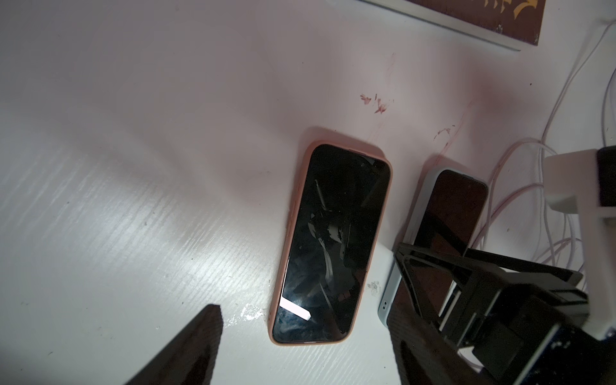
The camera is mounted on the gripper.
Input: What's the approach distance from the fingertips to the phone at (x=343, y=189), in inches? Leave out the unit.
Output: 3.4
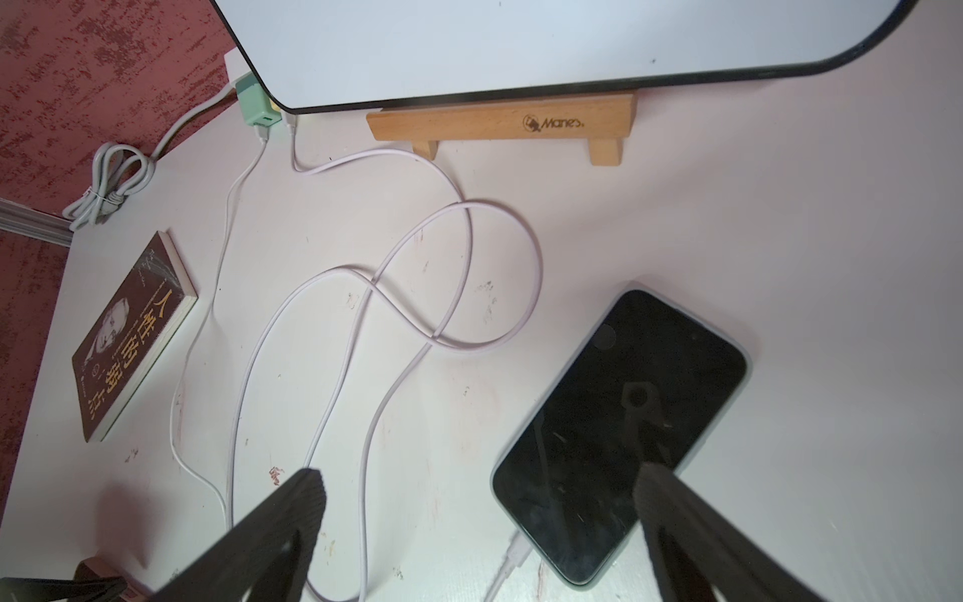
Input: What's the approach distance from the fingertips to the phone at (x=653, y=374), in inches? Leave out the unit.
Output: 3.4
